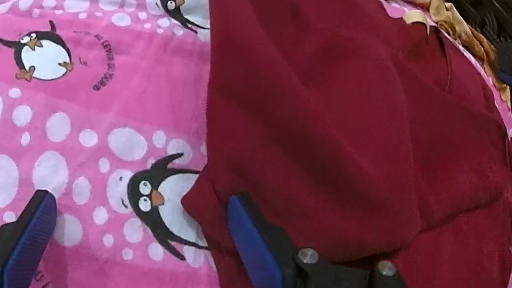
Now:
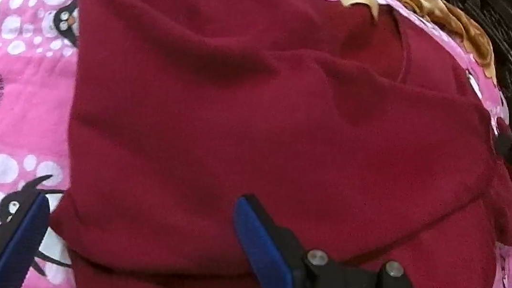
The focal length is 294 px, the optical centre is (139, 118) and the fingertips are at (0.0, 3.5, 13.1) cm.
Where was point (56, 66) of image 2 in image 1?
[169, 44]
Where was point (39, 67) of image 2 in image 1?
[150, 43]
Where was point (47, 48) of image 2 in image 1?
[155, 25]
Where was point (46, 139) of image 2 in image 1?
[172, 115]
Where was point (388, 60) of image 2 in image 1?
[437, 72]
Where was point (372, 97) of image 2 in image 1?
[429, 103]
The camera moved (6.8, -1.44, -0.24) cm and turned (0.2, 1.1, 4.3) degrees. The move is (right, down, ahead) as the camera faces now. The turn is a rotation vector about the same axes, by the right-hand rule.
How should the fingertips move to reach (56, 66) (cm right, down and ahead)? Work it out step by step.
Same point in image 1: (169, 44)
Lens distortion: small
Corrected for the turn = (169, 44) rotated by (-0.2, -1.1, -4.3) degrees = (158, 43)
Shift in x = 158 - 56 = 102 px
Pixels from centre = 158 - 139 = 19 px
Depth = (focal length * move right - pixels from centre * move ahead) / shift = (294 * 6.8 - 19 * (-0.24)) / 102 = (1999.2 - (-4.56)) / 102 = 2003.76 / 102 = 19.6 cm
Right of the camera ~ -5.7 cm
Down from the camera ~ -3.6 cm
Offset = (right, down, depth) - fingertips = (-5.7, -3.6, 19.6) - (0.0, 3.5, 13.1) = (-5.7, -7.1, 6.5) cm
Between the fingers? no
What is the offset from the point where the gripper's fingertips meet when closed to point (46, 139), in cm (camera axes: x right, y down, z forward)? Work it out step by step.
Same point in image 1: (172, 115)
Lens distortion: small
Corrected for the turn = (172, 115) rotated by (-0.2, -1.1, -4.3) degrees = (166, 114)
Shift in x = 166 - 46 = 120 px
Pixels from centre = 166 - 139 = 27 px
Depth = (focal length * move right - pixels from centre * move ahead) / shift = (294 * 6.8 - 27 * (-0.24)) / 120 = (1999.2 - (-6.48)) / 120 = 2005.68 / 120 = 16.7 cm
Right of the camera ~ -5.5 cm
Down from the camera ~ 1.2 cm
Offset = (right, down, depth) - fingertips = (-5.5, 1.2, 16.7) - (0.0, 3.5, 13.1) = (-5.5, -2.3, 3.6) cm
Between the fingers? no
